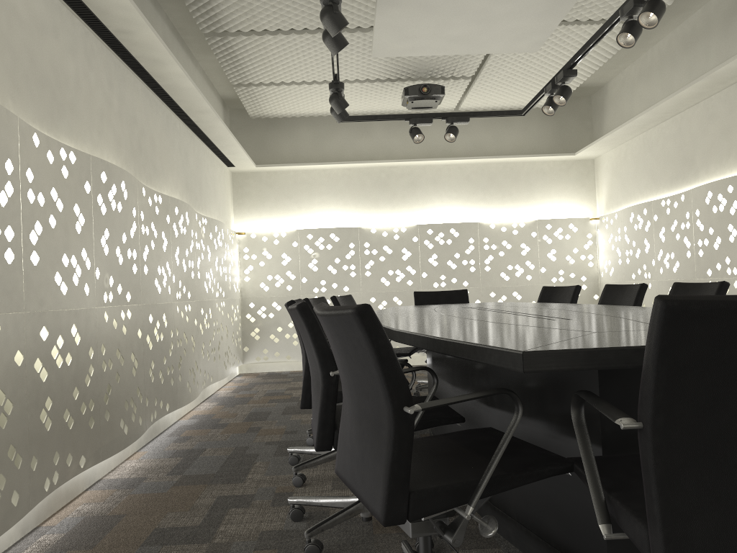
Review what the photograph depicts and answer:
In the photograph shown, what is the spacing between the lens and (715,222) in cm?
433

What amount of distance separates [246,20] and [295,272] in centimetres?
279

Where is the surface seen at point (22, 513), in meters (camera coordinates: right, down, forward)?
(-1.10, 0.75, 2.03)

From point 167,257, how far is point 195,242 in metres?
0.74

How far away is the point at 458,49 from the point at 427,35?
30 centimetres

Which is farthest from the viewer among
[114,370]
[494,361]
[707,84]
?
[707,84]

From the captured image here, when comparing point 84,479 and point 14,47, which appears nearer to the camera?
point 14,47

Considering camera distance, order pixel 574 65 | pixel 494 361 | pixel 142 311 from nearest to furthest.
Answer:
pixel 494 361
pixel 142 311
pixel 574 65

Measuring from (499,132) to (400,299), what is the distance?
200 cm

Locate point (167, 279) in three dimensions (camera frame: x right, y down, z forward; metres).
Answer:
(-1.18, 0.02, 3.75)

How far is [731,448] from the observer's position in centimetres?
101

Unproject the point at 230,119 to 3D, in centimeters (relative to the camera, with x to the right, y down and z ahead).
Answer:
(-139, -158, 645)

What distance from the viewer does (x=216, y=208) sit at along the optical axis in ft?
18.4

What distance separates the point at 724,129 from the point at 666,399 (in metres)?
3.99

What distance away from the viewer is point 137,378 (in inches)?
126

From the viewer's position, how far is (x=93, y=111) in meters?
2.92

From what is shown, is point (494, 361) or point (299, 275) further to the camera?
point (299, 275)

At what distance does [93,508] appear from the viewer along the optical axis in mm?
2416

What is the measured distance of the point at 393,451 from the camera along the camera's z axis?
4.19 feet

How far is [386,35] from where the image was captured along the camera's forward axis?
345 cm

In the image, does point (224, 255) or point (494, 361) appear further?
point (224, 255)

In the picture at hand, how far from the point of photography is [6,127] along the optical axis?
79.8 inches

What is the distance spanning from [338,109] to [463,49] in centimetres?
82
